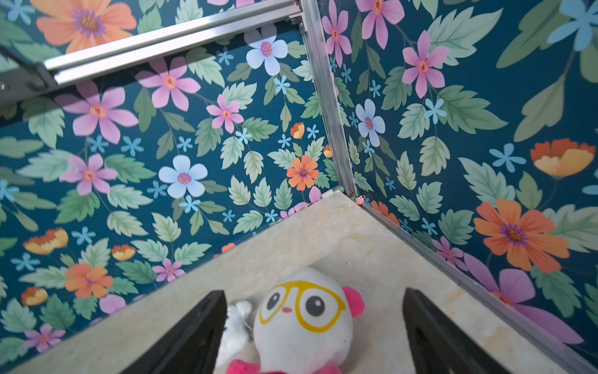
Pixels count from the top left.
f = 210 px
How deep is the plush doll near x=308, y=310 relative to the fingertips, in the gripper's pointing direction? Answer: Still 3.3 in.
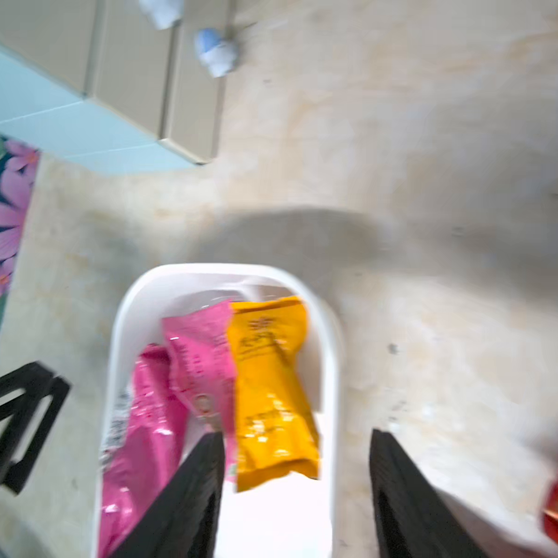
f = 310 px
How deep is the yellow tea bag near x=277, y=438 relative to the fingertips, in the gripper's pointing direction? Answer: Still 2.2 in.
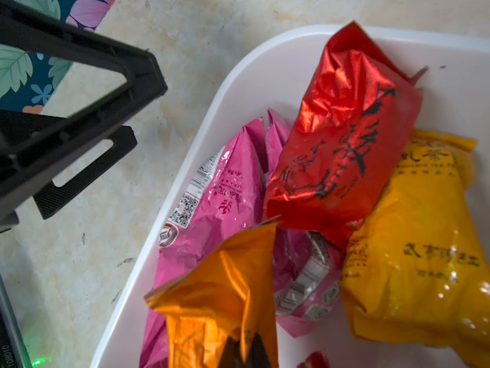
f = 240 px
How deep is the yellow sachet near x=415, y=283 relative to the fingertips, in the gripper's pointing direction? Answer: Still 0.4 in.
